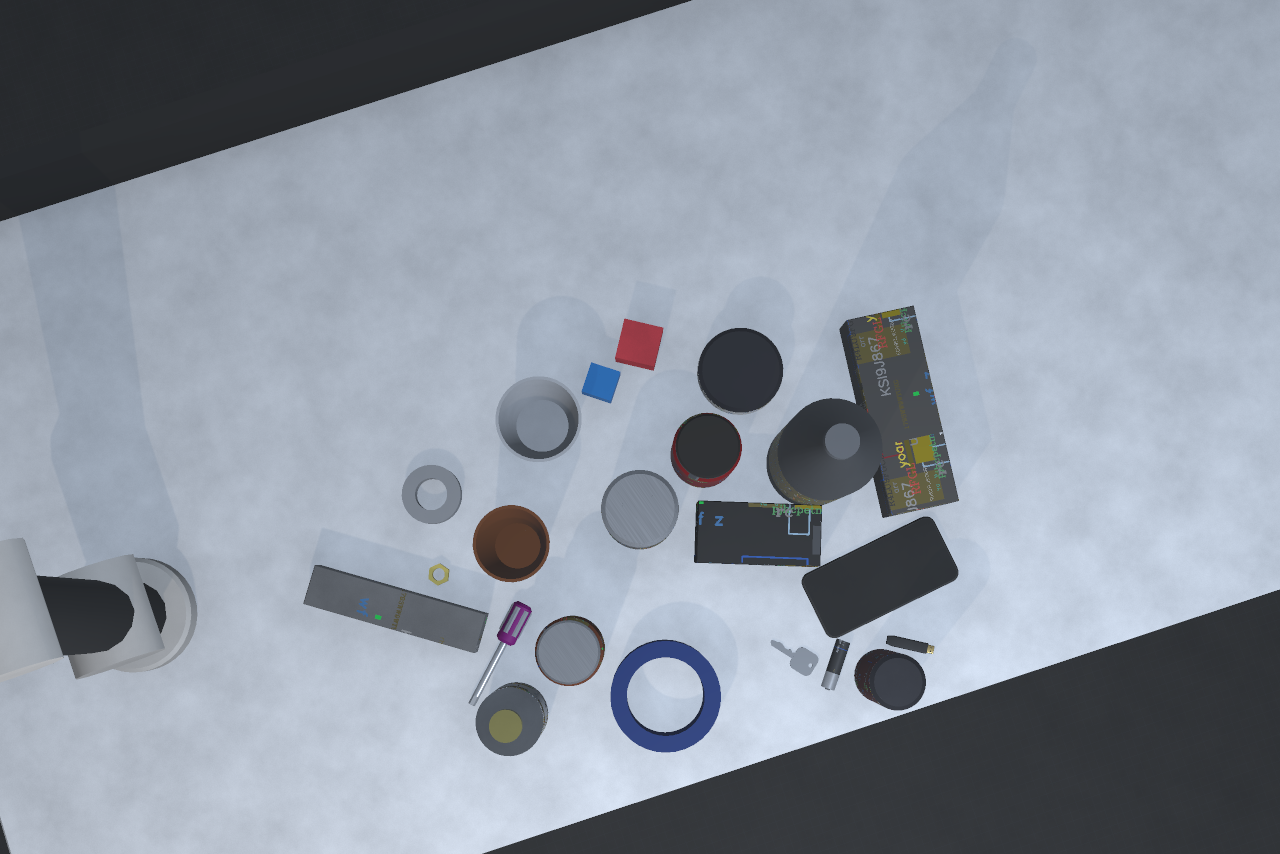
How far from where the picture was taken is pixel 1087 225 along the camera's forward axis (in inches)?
78.31

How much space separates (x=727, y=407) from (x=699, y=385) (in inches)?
1.72

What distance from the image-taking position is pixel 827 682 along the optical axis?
1937mm

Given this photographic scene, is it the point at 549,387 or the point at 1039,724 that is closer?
the point at 549,387

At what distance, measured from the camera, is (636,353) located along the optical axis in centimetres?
193.7

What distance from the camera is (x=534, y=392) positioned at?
193.7 centimetres

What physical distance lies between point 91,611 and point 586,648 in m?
0.46

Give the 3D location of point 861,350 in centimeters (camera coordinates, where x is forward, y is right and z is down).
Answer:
(190.8, 21.6, -7.5)

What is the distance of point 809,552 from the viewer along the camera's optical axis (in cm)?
188.5

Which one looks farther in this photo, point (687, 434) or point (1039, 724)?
point (1039, 724)

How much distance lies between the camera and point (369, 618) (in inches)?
75.21

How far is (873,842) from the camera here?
2.82 meters

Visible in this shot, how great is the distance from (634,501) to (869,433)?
10.17 inches

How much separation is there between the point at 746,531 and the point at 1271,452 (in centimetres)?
54.6

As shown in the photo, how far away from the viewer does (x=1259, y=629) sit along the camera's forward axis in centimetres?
284.2

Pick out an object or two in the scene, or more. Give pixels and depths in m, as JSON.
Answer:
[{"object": "bottle", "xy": [824, 453], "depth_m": 1.683}]

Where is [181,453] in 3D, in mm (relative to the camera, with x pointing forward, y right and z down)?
(1968, -462, 27)

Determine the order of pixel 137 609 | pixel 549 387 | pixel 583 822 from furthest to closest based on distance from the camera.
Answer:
pixel 583 822 → pixel 549 387 → pixel 137 609
